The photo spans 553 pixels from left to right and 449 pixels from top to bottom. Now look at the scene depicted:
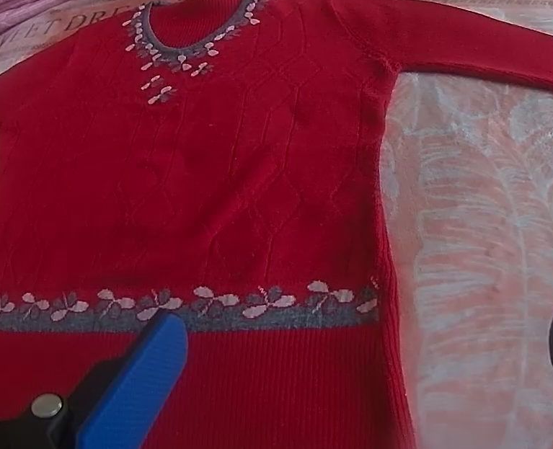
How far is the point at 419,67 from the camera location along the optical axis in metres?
0.40

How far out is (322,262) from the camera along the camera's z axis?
0.984ft

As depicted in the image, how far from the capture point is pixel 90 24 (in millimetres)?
552

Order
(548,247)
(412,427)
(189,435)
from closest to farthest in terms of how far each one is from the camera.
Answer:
(412,427)
(189,435)
(548,247)

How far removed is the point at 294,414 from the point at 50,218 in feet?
0.87

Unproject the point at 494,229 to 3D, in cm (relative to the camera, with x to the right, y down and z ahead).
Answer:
(15.5, 0.5, 28.9)

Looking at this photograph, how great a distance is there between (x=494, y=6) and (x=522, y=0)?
0.176 ft

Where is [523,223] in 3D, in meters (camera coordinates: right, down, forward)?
(0.179, 0.001, 0.287)

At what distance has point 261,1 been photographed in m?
0.49

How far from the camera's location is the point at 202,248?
1.044 ft

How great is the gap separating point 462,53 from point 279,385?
14.25 inches

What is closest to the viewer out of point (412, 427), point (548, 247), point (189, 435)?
point (412, 427)

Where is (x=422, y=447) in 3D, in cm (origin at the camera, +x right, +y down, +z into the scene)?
(7.6, 12.8, 21.7)

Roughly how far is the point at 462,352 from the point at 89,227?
0.29 metres

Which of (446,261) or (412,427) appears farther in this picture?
(446,261)

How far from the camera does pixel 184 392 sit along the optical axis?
0.850 feet

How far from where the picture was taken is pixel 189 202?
1.124ft

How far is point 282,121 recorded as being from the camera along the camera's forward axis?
38.1 cm

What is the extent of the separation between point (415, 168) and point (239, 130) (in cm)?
15.4

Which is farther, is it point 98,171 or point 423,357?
point 98,171

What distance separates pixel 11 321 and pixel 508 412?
361 millimetres

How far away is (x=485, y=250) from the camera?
28.2 centimetres

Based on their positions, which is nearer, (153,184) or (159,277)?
(159,277)
